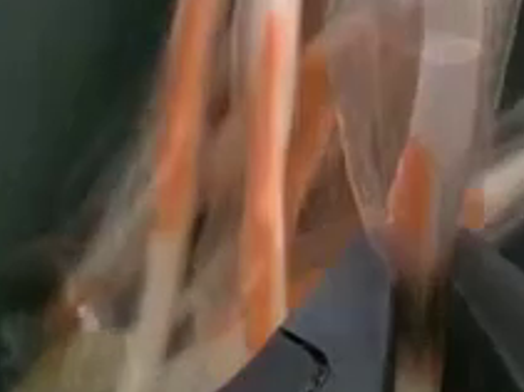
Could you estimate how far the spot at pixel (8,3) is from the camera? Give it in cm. The depth is 16.5 cm.
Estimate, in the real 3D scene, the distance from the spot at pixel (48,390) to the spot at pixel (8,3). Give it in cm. I'd say 8.5 cm.
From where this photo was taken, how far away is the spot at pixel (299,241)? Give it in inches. 5.9 in, roughly.
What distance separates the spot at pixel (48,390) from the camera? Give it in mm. Its depth is about 189 mm.
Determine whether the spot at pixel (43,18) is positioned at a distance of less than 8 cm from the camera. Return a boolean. False
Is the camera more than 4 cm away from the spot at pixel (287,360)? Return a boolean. True
